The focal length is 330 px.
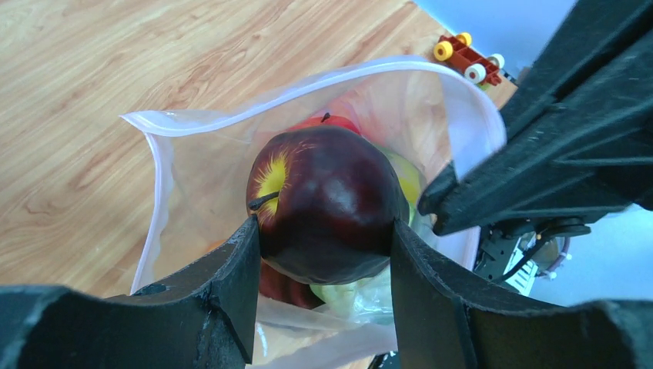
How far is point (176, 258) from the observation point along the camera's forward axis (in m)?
0.343

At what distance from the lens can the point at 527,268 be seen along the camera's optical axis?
1.479 feet

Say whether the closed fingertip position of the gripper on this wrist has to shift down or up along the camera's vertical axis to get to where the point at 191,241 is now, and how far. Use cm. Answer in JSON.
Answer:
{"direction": "down", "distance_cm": 3.9}

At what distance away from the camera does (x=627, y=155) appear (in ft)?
0.324

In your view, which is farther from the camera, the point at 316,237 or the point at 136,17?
the point at 136,17

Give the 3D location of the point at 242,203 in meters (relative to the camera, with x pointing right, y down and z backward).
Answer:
(-0.103, 0.018, -0.379)

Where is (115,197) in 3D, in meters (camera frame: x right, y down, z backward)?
(-0.228, 0.011, -0.346)

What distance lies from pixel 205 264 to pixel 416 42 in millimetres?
538

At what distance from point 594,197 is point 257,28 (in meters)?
0.457

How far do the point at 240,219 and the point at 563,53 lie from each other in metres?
0.336

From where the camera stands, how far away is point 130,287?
324 mm

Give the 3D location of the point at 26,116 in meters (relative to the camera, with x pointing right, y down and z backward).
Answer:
(-0.323, -0.075, -0.347)

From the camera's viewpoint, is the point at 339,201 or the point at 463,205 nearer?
the point at 463,205

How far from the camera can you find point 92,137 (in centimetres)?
35.8

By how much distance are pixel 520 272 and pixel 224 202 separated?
15.50 inches

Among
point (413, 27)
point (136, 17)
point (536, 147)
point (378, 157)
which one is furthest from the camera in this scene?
point (413, 27)

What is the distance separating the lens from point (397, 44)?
0.522 meters

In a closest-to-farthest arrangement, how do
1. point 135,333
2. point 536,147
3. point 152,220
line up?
point 135,333
point 536,147
point 152,220

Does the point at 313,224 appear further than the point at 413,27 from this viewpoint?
No

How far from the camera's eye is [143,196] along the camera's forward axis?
354mm

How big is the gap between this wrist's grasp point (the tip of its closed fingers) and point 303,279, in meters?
0.026

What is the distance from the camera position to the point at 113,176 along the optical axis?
35.1 cm

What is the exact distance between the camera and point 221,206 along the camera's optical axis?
372 millimetres

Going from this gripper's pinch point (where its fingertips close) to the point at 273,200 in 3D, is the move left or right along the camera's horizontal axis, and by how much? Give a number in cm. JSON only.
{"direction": "left", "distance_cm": 2.2}

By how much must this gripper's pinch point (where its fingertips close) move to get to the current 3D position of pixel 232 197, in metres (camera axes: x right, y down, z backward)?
(-0.113, -0.007, -0.229)

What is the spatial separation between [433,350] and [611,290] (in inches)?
22.20

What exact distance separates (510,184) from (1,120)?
46.7 cm
